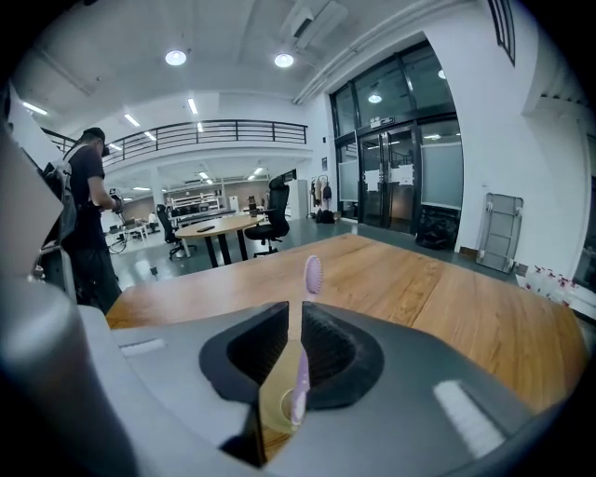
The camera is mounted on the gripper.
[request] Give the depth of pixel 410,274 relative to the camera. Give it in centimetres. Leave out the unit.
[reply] 30.4
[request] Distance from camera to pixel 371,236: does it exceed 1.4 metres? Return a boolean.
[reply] True
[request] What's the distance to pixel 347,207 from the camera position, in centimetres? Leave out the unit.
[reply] 381.5
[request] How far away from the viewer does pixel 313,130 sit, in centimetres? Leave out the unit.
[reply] 387.5
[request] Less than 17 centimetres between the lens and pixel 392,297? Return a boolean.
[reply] False
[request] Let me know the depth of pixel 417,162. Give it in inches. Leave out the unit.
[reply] 76.5
